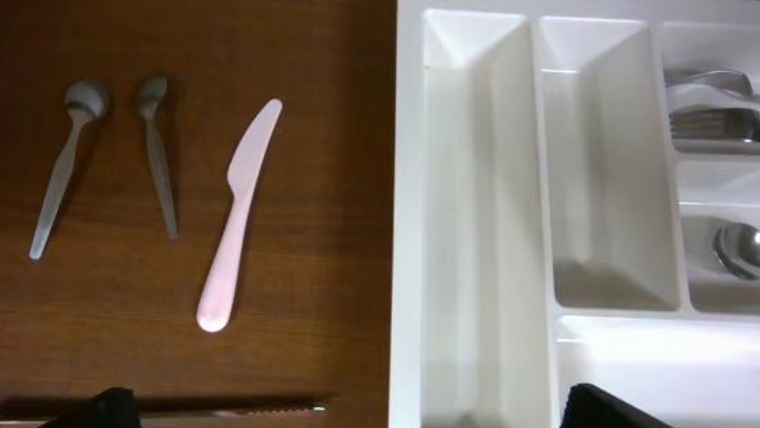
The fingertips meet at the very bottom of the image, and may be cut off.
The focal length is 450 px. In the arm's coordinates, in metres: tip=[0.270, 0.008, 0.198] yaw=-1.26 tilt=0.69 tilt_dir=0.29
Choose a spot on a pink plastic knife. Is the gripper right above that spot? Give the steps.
Pink plastic knife: at (234, 216)
Going straight down, the gripper lands at: (345, 375)
Gap right in the picture ≈ -0.079 m
Gap up in the picture ≈ 0.106 m
Picture right, in the arm's axes = (cos(yaw), sin(yaw)) = (cos(-1.26), sin(-1.26)) = (0.306, -0.952)
Picture up, in the arm's axes = (-sin(yaw), cos(yaw)) = (0.952, 0.306)
Move = gap right · picture right + gap up · picture up = -0.079 · (0.306, -0.952) + 0.106 · (0.952, 0.306) = (0.077, 0.108) m
Target = tip + move = (0.270, 0.008) + (0.077, 0.108) = (0.347, 0.116) m
Length of the move = √(0.077² + 0.108²) = 0.133 m
Lined up (within 0.02 m)? 0.133 ≥ 0.02, so no
